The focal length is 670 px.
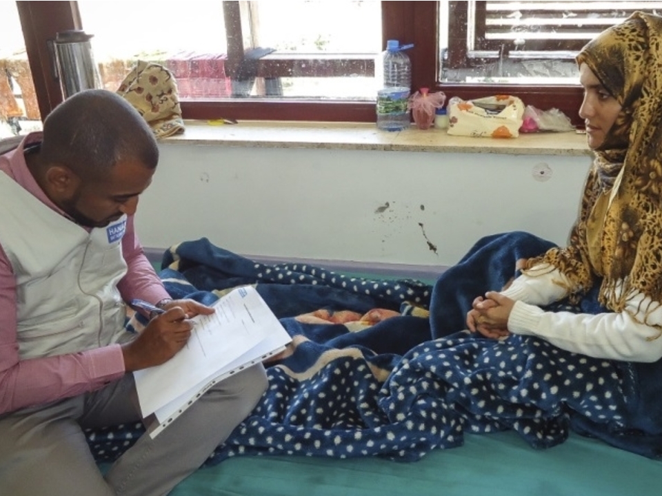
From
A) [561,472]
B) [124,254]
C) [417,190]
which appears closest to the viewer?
[561,472]

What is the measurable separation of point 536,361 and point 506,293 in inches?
9.6

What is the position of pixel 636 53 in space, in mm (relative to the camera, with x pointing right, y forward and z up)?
(545, 1175, 348)

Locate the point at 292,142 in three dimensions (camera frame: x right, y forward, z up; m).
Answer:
(-0.12, 2.08, 0.33)

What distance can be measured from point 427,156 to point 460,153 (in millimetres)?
100

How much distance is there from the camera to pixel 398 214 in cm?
213

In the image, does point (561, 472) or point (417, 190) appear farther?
point (417, 190)

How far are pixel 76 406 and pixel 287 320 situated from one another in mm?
550

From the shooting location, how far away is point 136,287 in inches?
58.8

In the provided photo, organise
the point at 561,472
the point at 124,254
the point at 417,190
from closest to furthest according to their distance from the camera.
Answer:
the point at 561,472
the point at 124,254
the point at 417,190

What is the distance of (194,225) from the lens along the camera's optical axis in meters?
2.35

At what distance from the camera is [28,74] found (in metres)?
2.50

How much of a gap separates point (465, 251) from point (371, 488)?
106 cm

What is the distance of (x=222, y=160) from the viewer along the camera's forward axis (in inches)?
86.8

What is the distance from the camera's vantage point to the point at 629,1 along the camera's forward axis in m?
1.93

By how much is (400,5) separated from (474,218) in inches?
27.4

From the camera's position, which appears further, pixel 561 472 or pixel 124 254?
pixel 124 254

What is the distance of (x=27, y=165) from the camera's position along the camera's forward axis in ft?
3.71

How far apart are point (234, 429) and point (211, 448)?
0.22 feet

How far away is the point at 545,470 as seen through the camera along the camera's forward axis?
4.04 ft

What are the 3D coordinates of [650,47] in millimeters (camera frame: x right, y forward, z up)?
(567, 1165, 355)

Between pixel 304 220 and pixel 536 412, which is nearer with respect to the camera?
pixel 536 412

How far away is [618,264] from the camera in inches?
50.6
